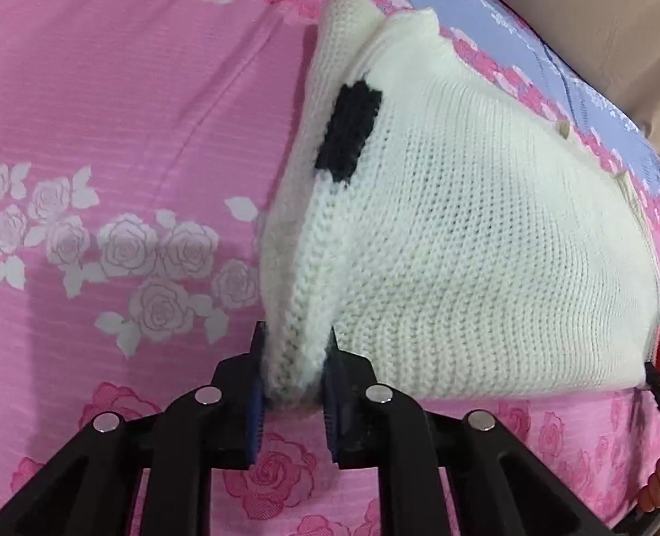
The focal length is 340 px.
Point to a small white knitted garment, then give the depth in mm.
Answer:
(459, 243), 152 mm

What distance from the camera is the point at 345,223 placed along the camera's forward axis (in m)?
0.117

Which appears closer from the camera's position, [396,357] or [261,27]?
[396,357]

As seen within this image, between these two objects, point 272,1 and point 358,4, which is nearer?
point 358,4

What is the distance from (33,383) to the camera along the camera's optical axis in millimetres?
85

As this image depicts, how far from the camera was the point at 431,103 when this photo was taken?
177 millimetres

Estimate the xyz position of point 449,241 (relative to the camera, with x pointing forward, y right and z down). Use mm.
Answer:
(151, 55, -12)

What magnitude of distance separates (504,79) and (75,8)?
0.425 metres

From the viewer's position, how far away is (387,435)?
0.070 meters

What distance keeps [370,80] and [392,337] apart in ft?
0.365

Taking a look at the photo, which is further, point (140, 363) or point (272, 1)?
point (272, 1)

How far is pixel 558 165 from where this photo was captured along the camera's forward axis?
0.214 metres

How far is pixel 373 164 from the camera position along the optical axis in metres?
0.146

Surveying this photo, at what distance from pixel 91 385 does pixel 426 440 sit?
0.355 feet

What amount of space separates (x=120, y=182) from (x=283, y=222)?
7.1 centimetres

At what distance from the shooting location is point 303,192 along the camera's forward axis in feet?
0.397

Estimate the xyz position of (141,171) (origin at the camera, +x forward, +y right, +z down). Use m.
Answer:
(0.124, -0.078, -0.040)

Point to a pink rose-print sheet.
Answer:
(72, 133)

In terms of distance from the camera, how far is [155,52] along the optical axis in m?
0.146
